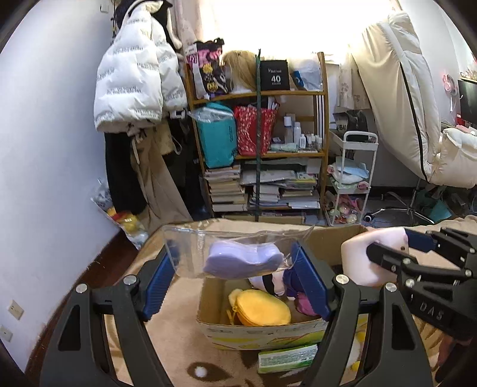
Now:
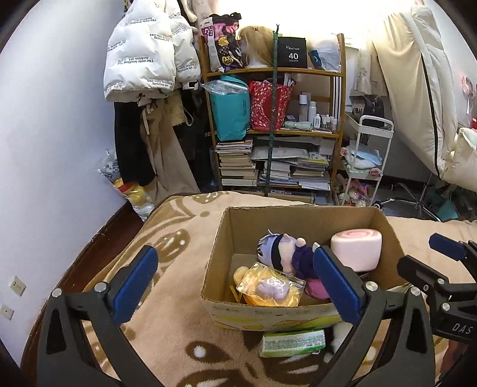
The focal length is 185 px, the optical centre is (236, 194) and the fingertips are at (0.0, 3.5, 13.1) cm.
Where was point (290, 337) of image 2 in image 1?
[285, 353]
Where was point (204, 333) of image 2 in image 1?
[204, 355]
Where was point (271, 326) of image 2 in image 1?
[266, 344]
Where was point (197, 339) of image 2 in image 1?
[197, 360]
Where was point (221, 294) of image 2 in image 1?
[217, 317]
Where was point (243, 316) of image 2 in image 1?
[237, 337]
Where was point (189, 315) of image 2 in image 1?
[187, 338]
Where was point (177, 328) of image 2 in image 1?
[177, 351]
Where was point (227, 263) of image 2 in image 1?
[221, 288]
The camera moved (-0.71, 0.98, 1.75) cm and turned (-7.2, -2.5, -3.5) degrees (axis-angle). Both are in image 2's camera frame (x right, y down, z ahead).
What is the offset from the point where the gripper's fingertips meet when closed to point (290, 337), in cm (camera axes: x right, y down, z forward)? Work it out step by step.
Same point in image 1: (285, 353)
Lens distortion: too large to triangulate
Depth by eye ≈ 15.7 cm
Right of the camera ≈ 6.3 cm
Down from the camera ≈ 16.4 cm
From the fingertips = (right, down, depth) − fingertips = (6.3, 16.4, 15.7) − (0.0, 3.5, 13.1) = (6.3, 12.9, 2.6) cm
If I closed now, would that point be between the fingertips? no
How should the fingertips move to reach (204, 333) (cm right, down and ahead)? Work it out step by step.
Same point in image 1: (204, 355)
Lens distortion: too large to triangulate
Depth by eye ≈ 20.2 cm
Right of the camera ≈ -4.4 cm
Down from the camera ≈ 19.7 cm
From the fingertips = (right, down, depth) − fingertips = (-4.4, 19.7, 20.2) − (0.0, 3.5, 13.1) = (-4.4, 16.2, 7.1) cm
If I closed now, would that point be between the fingertips? no
